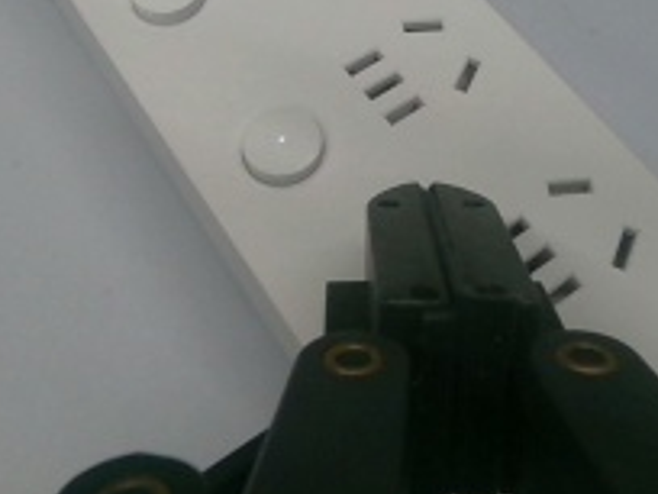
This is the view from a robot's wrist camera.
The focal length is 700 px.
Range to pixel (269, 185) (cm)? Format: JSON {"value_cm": 12}
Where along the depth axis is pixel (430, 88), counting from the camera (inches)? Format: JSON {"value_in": 5}
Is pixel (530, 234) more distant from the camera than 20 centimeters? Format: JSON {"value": false}
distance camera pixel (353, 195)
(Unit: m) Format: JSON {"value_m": 0.12}
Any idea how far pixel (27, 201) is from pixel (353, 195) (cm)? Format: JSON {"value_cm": 8}
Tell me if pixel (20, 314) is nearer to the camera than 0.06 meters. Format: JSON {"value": false}
